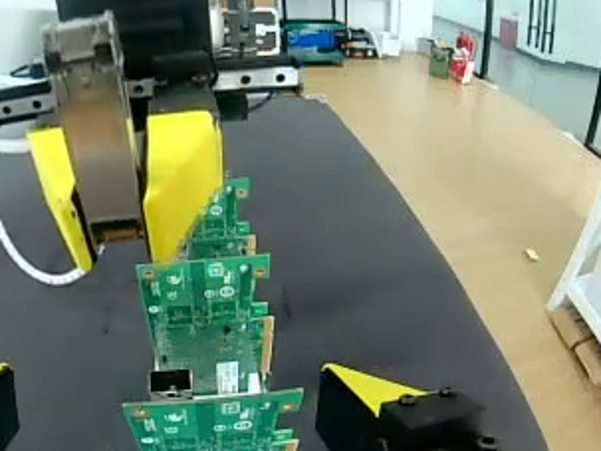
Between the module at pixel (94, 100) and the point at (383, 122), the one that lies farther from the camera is the point at (383, 122).
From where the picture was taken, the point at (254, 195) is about 524 mm away.
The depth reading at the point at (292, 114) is 751 mm.
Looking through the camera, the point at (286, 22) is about 3770 mm away.
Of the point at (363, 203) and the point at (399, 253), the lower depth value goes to the point at (399, 253).
